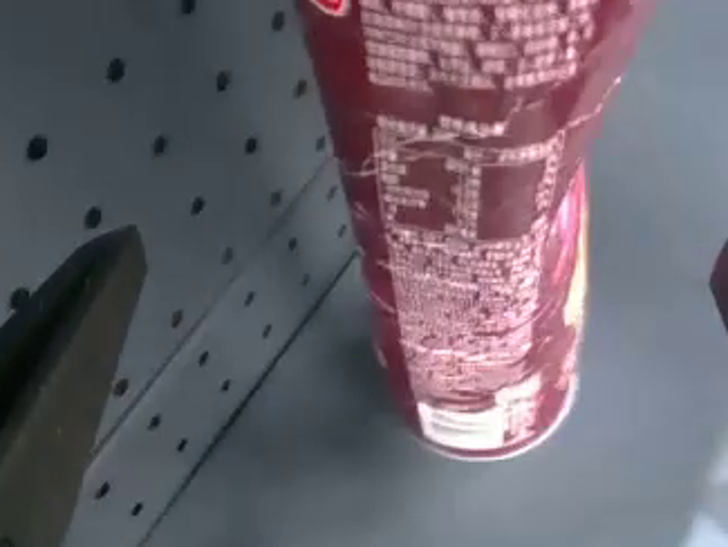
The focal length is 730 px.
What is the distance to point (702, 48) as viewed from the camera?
1.091ft

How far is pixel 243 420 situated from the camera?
0.255 m

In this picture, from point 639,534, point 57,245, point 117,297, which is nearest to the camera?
point 117,297

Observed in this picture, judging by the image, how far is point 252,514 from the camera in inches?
9.40

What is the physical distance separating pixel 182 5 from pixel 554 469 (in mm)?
176

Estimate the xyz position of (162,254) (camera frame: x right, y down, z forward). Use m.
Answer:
(-0.051, -0.005, 0.188)

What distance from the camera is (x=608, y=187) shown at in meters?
0.295

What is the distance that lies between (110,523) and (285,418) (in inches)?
2.61

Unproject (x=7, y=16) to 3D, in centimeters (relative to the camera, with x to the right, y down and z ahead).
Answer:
(-6.2, -4.4, 12.8)

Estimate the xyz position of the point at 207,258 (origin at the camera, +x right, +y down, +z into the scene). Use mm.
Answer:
(-44, -4, 205)

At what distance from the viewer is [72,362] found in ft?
0.317

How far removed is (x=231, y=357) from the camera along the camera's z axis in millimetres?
237

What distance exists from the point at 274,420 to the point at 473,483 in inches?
2.82

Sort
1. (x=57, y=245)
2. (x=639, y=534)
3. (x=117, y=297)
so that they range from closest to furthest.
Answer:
(x=117, y=297), (x=57, y=245), (x=639, y=534)

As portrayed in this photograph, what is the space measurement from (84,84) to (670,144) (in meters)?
0.242

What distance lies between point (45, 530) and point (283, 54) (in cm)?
14.0

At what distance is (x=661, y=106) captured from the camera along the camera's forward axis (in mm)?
316

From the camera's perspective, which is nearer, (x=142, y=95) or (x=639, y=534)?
(x=142, y=95)

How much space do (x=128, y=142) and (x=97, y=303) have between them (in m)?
0.067

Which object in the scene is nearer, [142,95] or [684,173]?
[142,95]

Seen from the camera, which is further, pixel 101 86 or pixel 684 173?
pixel 684 173

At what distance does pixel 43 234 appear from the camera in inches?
6.04

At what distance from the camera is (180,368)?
0.215 metres
